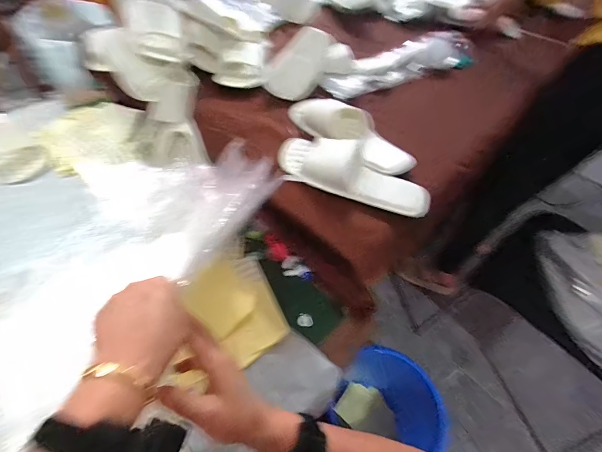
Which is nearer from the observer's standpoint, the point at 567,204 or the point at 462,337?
the point at 462,337

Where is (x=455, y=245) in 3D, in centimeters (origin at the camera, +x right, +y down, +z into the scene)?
(67.3, 8.4, 134.8)

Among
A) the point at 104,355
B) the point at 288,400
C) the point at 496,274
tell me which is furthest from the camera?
the point at 496,274

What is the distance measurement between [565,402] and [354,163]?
117.3 centimetres

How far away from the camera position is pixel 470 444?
96.6cm

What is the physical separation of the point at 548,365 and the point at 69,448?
1369mm

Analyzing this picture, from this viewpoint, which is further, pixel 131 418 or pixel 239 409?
pixel 239 409

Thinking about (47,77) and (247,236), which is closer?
(247,236)

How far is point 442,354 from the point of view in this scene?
1165 millimetres

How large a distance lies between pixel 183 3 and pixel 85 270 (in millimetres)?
632

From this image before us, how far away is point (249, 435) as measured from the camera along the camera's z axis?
29.6 cm

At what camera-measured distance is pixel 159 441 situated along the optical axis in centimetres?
23.8

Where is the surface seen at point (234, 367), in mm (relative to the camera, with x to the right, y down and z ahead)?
(-71, 153, 335)

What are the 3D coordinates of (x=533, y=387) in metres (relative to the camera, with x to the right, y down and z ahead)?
(0.840, 0.585, 1.122)

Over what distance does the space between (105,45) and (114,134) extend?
0.192 metres

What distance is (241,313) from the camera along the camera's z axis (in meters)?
0.470

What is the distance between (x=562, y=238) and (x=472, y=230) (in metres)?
0.377

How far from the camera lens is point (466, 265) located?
1344mm

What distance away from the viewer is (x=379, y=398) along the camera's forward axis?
980 millimetres

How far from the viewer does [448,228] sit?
1.332 meters

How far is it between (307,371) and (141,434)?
0.854 ft

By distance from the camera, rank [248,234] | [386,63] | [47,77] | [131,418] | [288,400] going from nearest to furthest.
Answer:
[131,418], [288,400], [248,234], [386,63], [47,77]

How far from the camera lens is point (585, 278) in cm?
75.7
